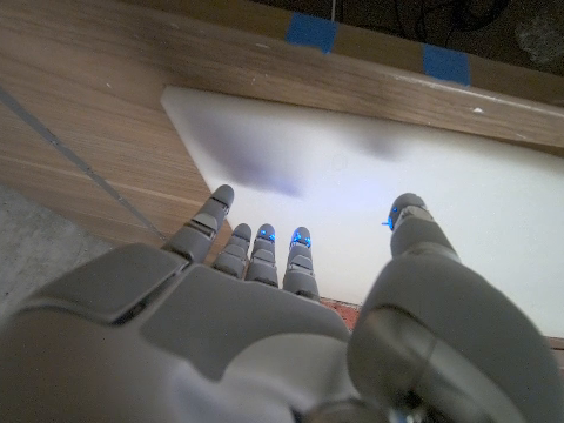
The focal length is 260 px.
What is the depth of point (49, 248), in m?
0.520
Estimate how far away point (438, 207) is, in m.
0.204
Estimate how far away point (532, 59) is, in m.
0.877
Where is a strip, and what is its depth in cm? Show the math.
Position in the image: (444, 62)
Edges: (423, 59), (468, 70)
Span in the image = √((468 - 423)² + (70 - 59)²) = 46 px
Real span ≈ 2.2 cm
Distance from the camera = focal length × real span / span in the image = 260 × 2.2 / 46 = 12.4 cm
